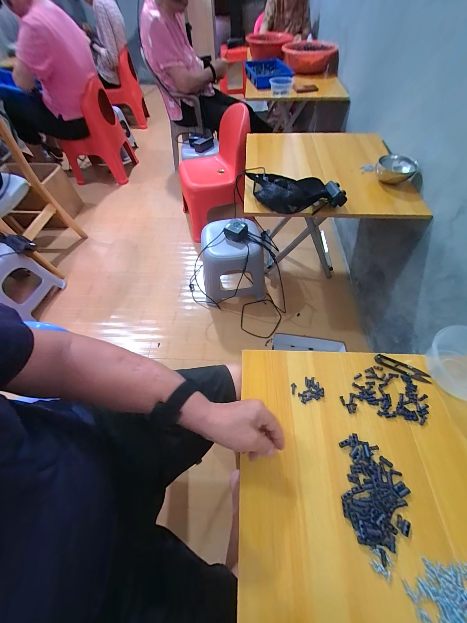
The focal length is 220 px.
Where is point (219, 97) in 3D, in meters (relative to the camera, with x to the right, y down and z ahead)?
(-0.115, -1.802, 1.845)

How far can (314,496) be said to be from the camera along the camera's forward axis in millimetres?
337

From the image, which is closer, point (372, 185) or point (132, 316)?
point (372, 185)

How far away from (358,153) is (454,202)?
1.919 feet

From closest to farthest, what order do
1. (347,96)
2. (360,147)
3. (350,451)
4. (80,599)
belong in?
(80,599) < (350,451) < (360,147) < (347,96)

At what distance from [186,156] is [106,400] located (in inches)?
71.21

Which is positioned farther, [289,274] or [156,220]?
[156,220]

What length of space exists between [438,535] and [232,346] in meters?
0.820

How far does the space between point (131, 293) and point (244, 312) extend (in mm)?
660

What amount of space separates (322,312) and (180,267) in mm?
846

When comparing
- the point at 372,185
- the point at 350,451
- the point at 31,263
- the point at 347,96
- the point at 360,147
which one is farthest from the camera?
the point at 347,96

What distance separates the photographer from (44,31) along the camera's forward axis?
1.260 m

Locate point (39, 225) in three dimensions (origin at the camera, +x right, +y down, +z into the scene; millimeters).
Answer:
(-1326, -587, 1499)

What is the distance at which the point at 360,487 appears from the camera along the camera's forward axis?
0.337 meters

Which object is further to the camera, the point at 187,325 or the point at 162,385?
the point at 187,325

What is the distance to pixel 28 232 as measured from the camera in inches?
61.21

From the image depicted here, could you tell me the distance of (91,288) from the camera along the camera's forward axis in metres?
1.313

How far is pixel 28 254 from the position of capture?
1142 mm

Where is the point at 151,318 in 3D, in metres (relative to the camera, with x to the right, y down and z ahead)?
(-0.424, 0.036, 1.132)

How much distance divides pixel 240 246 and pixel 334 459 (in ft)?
2.620

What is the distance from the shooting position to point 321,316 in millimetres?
1068

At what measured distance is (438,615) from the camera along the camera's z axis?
10.60 inches

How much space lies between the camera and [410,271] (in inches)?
31.17
